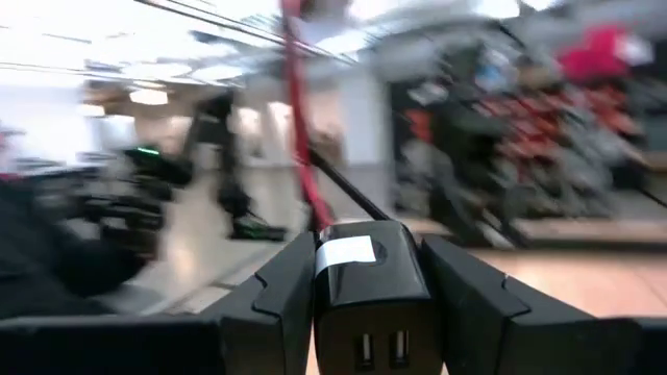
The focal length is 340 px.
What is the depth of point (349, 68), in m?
3.112
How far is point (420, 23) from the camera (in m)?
2.918
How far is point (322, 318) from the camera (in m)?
0.074
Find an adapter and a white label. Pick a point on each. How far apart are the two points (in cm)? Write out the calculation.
Adapter: at (376, 313), depth ≈ 7.6 cm
White label: at (344, 250), depth ≈ 9.3 cm
Difference in the image plane ≈ 1.3 cm
Depth difference = 9.3 - 7.6 = 1.7 cm
Distance = √(difference in the image plane² + depth difference²) = √(1.3² + 1.7²) = 2.1 cm
